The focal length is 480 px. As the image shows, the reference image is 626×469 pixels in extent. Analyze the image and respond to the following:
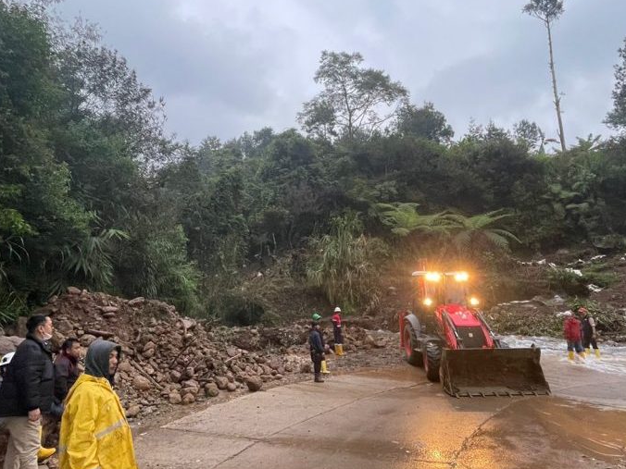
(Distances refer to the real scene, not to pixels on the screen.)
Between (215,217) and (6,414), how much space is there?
15.4m

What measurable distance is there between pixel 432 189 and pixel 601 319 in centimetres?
1331

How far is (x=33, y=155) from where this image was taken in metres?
9.11

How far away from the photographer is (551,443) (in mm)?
5295

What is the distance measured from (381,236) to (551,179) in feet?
37.3

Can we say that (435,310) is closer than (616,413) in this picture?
No

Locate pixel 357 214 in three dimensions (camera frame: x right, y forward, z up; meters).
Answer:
(2.30, 24.25, 1.05)

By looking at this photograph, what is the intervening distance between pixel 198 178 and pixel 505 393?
538 inches

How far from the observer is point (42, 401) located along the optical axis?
13.9ft

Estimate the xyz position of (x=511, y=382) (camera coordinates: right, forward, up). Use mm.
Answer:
(3315, 7960, -2465)

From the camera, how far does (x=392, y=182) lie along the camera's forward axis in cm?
2620

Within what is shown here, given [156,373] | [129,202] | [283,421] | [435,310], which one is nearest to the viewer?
[283,421]

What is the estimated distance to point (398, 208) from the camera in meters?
23.7

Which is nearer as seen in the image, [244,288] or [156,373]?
[156,373]

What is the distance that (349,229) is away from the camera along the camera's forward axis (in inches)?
908

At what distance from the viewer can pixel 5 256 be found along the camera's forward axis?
9.54 m

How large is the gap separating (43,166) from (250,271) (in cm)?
1424

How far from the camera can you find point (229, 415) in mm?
6944

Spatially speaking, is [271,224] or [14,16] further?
[271,224]

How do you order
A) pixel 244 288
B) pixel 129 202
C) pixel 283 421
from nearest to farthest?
pixel 283 421, pixel 129 202, pixel 244 288

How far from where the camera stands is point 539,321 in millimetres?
15955

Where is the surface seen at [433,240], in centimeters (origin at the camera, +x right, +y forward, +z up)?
(564, 2219, -29)

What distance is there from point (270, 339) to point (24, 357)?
10.3 m
